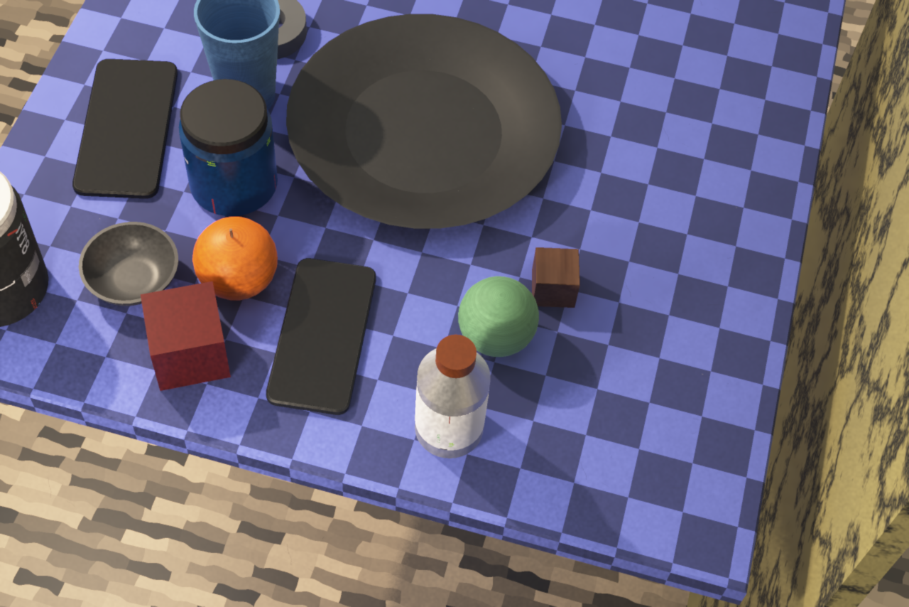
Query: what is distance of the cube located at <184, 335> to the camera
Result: approx. 109 centimetres
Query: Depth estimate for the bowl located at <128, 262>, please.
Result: approx. 119 centimetres
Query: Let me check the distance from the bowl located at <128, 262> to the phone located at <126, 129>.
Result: approx. 14 centimetres
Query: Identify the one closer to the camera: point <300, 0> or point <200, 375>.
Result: point <200, 375>
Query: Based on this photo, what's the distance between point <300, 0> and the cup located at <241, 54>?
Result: approx. 19 centimetres
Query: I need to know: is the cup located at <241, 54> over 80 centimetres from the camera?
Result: yes
